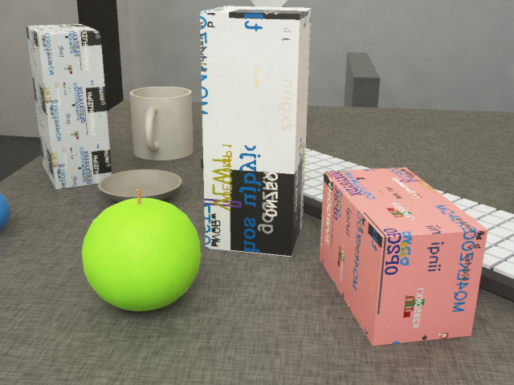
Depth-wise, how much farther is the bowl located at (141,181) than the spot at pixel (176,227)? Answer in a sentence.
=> The bowl located at (141,181) is 25.3 centimeters farther back.
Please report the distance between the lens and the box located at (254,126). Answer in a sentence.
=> It's about 46.6 centimeters away.
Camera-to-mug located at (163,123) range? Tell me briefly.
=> Somewhere near 73.0 centimeters.
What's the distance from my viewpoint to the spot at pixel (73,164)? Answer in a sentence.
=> I'd say 64.4 centimeters.
